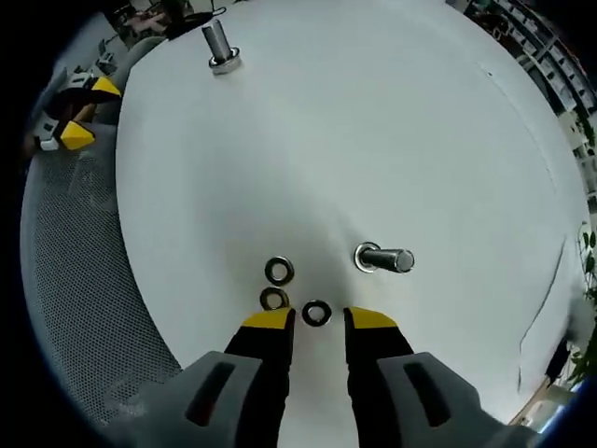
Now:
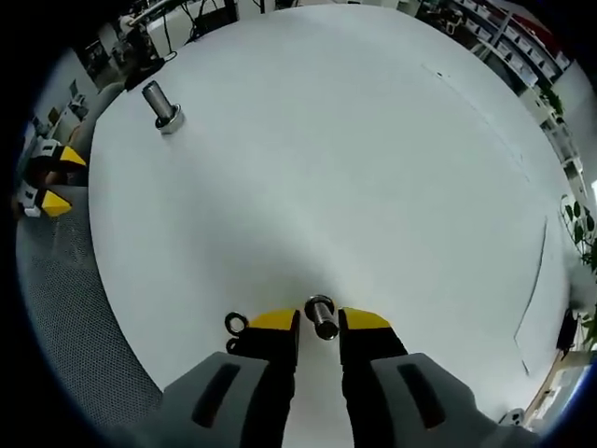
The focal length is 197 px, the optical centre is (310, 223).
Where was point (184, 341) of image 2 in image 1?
[208, 288]
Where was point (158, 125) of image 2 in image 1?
[211, 65]
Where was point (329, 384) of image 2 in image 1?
hidden
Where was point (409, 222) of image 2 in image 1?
[458, 199]
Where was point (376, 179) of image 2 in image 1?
[433, 152]
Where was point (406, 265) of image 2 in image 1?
[451, 238]
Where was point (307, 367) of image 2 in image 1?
[343, 329]
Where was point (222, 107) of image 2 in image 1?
[283, 58]
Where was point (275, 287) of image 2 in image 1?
[329, 235]
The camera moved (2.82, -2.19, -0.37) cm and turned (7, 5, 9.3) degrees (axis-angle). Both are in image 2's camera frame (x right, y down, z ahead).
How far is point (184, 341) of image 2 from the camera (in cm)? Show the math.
Same point in image 1: (208, 288)
Lens distortion: too large to triangulate
Depth: about 11.7 cm
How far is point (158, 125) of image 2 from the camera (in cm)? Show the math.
Same point in image 1: (211, 65)
Lens distortion: too large to triangulate
Depth: about 15.1 cm
